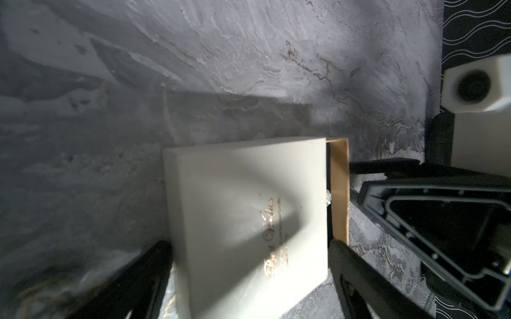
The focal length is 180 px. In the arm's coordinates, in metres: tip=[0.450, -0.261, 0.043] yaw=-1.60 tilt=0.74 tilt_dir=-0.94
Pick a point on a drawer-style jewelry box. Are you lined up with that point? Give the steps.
Drawer-style jewelry box: at (235, 210)
Spot straight below the gripper: (251, 251)
Gap right in the image ~ -0.013 m
Gap up in the image ~ 0.026 m
Image right, in the arm's axes = (cos(yaw), sin(yaw)) = (cos(-1.60), sin(-1.60)) = (-0.029, -1.000)
Image up, in the arm's axes = (-sin(yaw), cos(yaw)) = (1.000, -0.029)
Move = gap right * image right + gap up * image up = -0.013 * (-0.029, -1.000) + 0.026 * (1.000, -0.029) = (0.026, 0.012) m
Goal = tip + move = (0.450, -0.261) + (0.026, 0.012) = (0.476, -0.249) m
Distance to move = sqrt(0.026**2 + 0.012**2) = 0.029 m
Lined up (within 0.02 m)? 0.029 >= 0.02, so no
